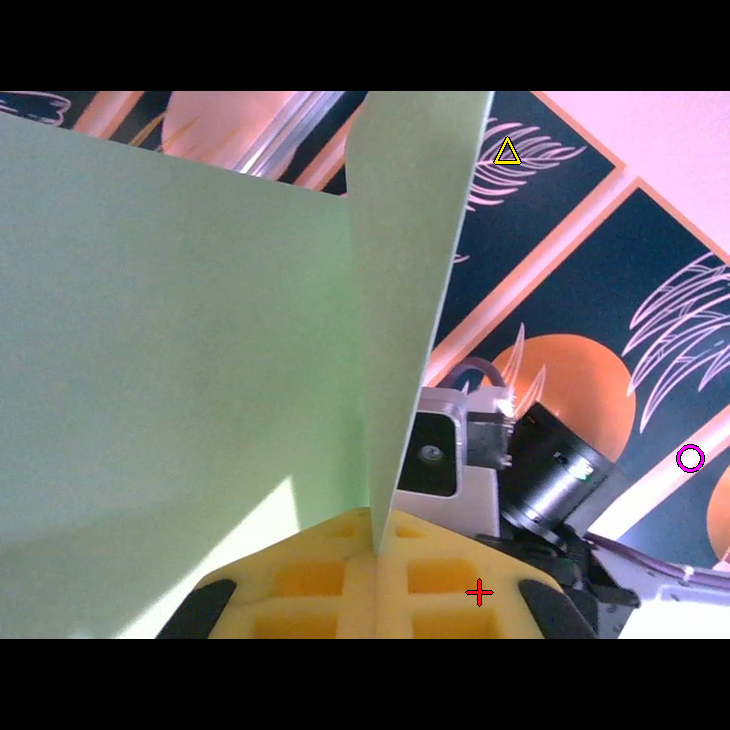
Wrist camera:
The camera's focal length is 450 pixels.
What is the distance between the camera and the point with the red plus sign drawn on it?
roughly 2.5 inches
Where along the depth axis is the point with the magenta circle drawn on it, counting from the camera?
roughly 22.3 inches
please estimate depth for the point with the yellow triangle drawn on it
roughly 23.7 inches
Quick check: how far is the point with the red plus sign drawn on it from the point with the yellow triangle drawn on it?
roughly 25.6 inches
